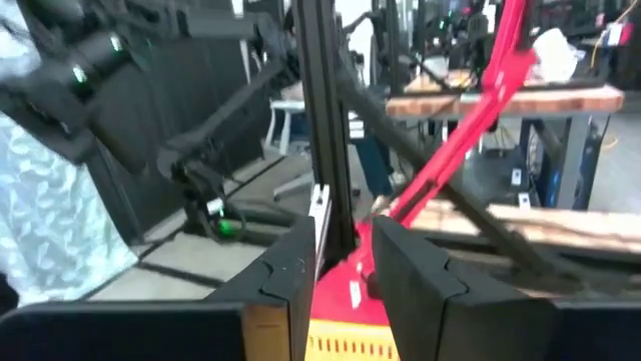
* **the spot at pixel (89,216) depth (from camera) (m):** 1.9
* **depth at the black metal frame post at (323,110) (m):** 0.4
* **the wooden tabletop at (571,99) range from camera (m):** 1.1
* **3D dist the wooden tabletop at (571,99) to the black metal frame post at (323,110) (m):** 1.1
